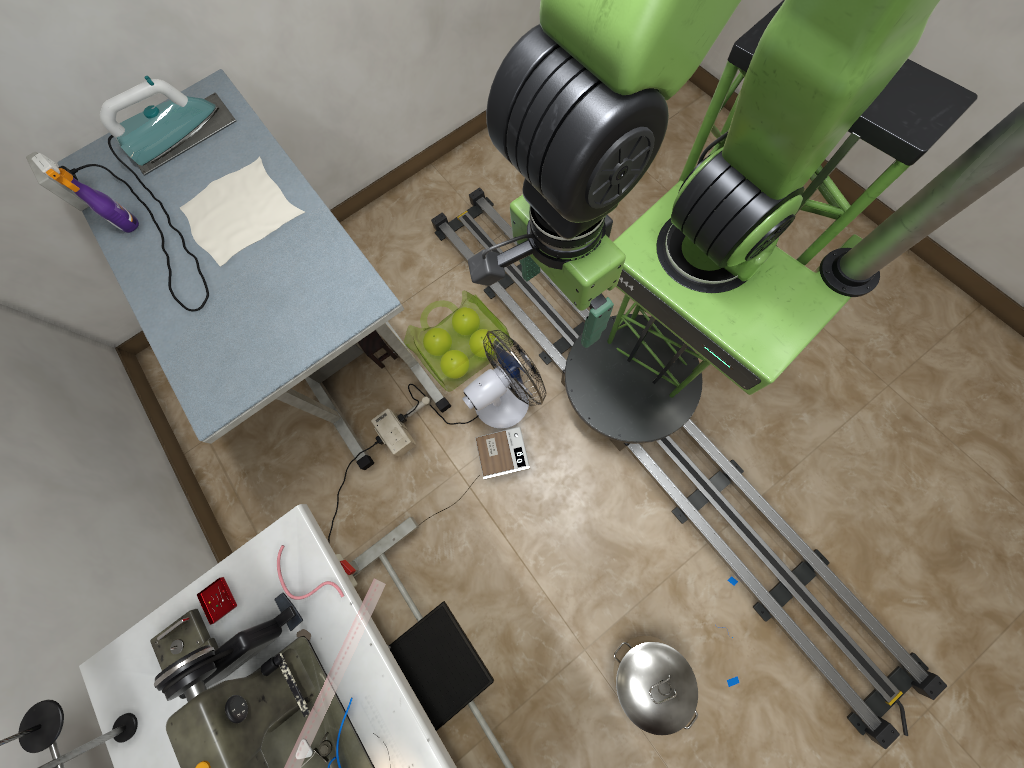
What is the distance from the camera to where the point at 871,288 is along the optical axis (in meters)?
0.687

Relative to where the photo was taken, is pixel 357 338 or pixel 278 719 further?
pixel 357 338

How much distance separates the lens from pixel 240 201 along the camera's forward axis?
46.59 inches

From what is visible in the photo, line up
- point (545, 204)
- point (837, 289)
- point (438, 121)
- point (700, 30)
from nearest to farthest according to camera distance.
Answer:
1. point (700, 30)
2. point (545, 204)
3. point (837, 289)
4. point (438, 121)

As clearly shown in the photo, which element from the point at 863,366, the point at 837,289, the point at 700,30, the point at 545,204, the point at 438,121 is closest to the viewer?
the point at 700,30

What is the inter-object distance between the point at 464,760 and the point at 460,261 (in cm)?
197.1

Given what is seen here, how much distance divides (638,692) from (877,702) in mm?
816

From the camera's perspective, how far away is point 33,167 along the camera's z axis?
1.128 metres

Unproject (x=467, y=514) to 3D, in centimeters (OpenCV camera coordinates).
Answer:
(-17.8, 52.1, 168.6)

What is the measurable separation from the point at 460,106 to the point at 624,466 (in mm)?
1873

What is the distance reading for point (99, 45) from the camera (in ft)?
3.900

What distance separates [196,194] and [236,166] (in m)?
0.137

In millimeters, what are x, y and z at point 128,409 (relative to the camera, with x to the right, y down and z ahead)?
(-1577, 105, 1736)

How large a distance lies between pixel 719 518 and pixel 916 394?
963 millimetres

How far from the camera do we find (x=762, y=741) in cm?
140.6

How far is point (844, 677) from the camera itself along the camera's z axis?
4.731 ft

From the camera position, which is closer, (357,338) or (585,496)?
(357,338)

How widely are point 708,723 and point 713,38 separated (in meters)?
1.883

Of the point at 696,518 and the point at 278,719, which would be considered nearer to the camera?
the point at 278,719

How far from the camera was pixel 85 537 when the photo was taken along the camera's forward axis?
122.9cm

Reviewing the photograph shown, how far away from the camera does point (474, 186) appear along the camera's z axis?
2155 mm

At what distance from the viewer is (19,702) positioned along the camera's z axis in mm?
879

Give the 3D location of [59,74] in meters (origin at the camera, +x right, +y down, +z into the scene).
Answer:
(-1.269, -0.868, 1.184)
